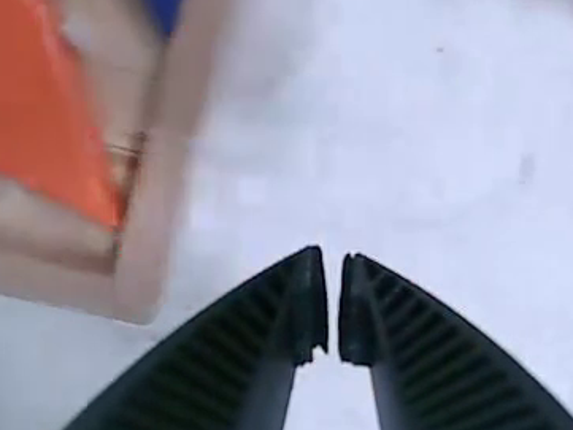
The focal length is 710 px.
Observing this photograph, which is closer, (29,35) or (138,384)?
(138,384)

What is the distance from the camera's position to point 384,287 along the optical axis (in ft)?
0.40

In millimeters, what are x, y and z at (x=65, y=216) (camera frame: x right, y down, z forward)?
(-49, 0, 168)

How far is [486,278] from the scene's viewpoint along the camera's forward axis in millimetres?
162

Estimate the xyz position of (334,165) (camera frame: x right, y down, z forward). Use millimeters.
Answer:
(10, -11, 159)

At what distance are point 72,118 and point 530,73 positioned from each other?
0.10m

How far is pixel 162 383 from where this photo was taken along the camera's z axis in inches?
3.95

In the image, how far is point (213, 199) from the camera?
16.4cm

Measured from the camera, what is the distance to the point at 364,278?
0.406 feet

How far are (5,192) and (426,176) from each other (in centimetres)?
9.3

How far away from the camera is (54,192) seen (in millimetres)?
162

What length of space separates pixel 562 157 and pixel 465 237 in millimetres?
28

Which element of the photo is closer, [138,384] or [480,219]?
[138,384]

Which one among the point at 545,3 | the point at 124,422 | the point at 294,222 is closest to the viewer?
the point at 124,422

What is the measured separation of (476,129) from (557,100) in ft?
0.06

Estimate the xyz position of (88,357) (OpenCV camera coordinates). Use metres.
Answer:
(-0.046, 0.033, 0.179)

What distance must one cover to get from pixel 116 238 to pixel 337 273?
50 millimetres

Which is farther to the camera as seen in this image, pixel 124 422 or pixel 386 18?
pixel 386 18

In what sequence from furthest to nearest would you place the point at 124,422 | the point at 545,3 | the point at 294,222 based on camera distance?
the point at 294,222 → the point at 545,3 → the point at 124,422

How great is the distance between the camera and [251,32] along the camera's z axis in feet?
0.50

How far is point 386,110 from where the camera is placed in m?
0.15

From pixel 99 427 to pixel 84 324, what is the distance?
0.09 meters

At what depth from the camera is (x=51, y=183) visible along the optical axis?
16.1cm
